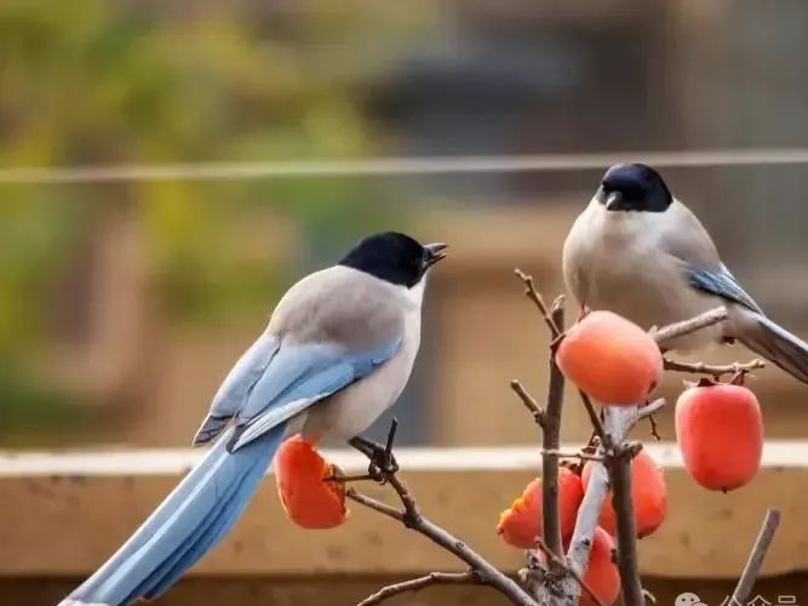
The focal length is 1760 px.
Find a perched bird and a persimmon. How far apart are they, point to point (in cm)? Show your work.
Perched bird: pixel (280, 400), depth ≈ 106.1 cm
Persimmon: pixel (720, 434), depth ≈ 101.3 cm
Gap across the image ≈ 25.9 cm
Depth gap = 106.1 - 101.3 = 4.8 cm
Straight-line distance = sqrt(gap across the image^2 + depth gap^2) = sqrt(25.9^2 + 4.8^2) = 26.3 cm
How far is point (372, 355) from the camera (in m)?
1.113
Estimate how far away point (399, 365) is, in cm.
113.0
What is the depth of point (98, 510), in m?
1.553
